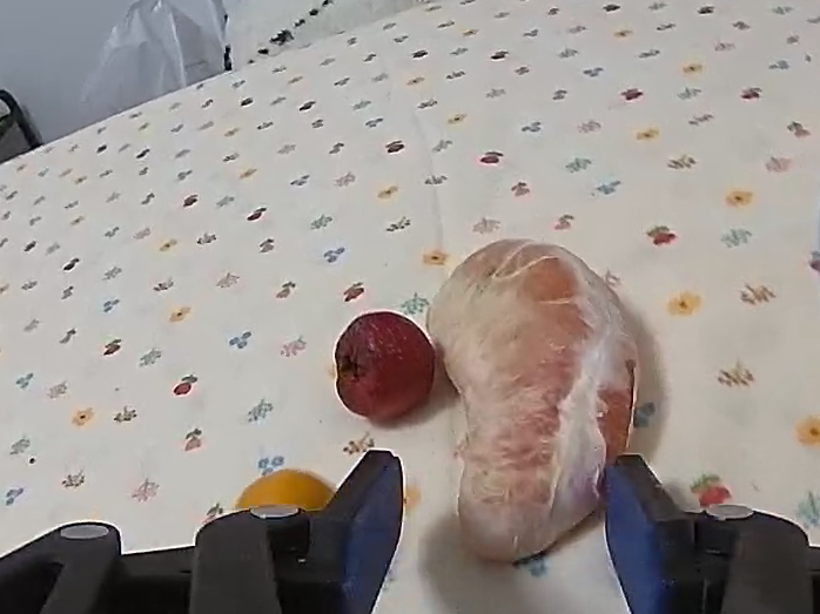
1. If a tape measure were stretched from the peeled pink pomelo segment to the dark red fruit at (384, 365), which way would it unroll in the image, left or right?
left
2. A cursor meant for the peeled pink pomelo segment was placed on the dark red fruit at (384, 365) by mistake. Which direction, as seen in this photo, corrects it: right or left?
right
